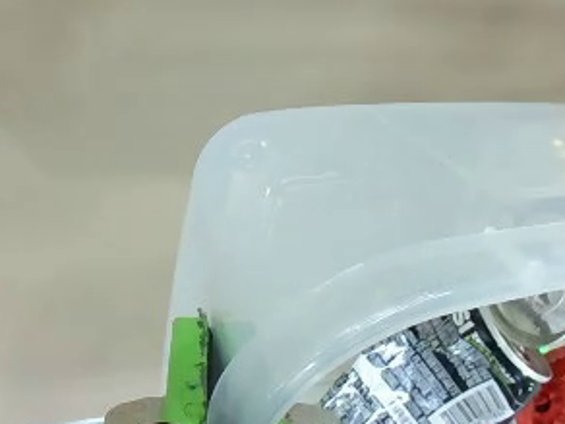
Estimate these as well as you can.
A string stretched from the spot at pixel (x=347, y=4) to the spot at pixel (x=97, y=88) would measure 12 centimeters.
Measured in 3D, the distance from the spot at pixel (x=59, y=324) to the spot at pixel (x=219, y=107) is 15 centimeters.
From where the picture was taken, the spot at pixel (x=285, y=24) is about 32 centimeters away.
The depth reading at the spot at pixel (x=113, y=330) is 38 centimeters.
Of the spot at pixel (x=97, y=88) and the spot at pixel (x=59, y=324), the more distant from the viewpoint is the spot at pixel (x=59, y=324).
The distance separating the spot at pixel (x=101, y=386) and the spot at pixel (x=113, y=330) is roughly 5 centimeters.
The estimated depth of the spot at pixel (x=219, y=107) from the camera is 33 centimeters.
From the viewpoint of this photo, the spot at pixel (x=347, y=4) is 32 centimeters away.
